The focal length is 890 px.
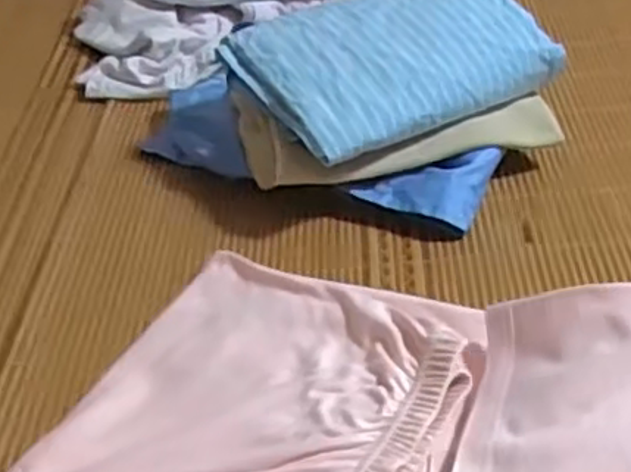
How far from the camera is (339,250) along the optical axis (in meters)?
0.692

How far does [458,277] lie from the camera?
64.8cm

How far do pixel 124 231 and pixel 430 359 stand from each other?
30.9cm

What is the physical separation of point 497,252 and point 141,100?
41.3 centimetres

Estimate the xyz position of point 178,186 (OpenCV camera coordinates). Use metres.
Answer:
(-0.117, -0.042, 0.783)

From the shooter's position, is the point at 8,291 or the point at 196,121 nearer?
the point at 8,291

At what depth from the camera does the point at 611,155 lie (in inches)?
29.15

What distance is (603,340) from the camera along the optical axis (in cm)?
50.6

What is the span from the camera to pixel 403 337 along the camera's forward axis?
57.1 cm

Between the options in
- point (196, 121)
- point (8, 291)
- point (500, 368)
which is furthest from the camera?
point (196, 121)

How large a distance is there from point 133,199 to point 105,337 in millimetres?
165

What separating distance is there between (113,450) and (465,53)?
0.402 metres

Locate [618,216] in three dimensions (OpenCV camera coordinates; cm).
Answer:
(23.8, -1.5, 68.4)

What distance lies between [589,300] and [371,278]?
0.184 meters

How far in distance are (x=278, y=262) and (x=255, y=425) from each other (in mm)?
181

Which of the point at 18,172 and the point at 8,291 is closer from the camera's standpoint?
the point at 8,291

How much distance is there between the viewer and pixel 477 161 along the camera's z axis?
69.5 centimetres

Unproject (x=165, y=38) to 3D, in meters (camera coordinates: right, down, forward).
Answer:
(-0.152, -0.201, 0.940)

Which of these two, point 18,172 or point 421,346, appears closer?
point 421,346

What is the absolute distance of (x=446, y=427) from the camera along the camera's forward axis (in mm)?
519

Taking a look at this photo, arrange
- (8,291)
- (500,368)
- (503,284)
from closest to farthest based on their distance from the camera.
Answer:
(500,368) < (503,284) < (8,291)

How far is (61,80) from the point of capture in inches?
37.50

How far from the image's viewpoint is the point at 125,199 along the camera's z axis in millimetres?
778
